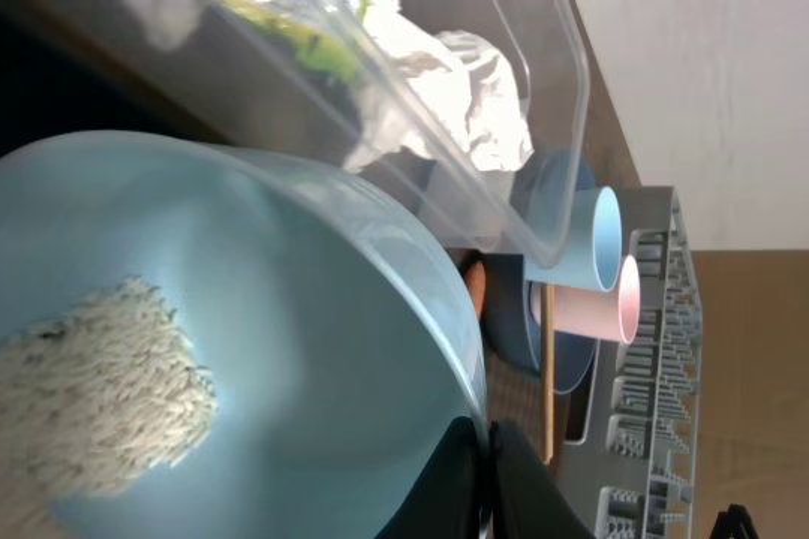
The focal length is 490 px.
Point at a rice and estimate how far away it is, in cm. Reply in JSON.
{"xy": [104, 388], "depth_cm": 13.1}
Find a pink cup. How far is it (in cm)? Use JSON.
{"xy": [597, 315], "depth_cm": 39.4}
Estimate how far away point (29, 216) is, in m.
0.100
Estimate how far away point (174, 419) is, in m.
0.140
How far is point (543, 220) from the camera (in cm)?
24.8
